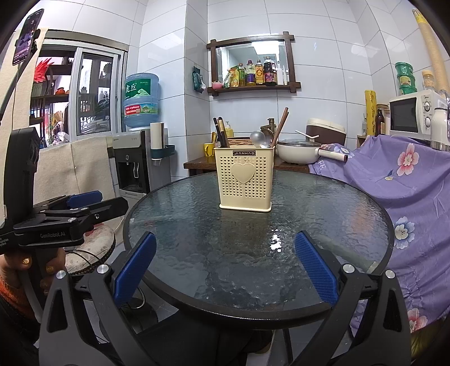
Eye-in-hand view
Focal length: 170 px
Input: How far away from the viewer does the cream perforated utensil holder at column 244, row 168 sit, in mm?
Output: It's about 404 mm away.
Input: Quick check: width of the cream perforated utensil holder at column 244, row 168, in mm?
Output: 133 mm, roughly.
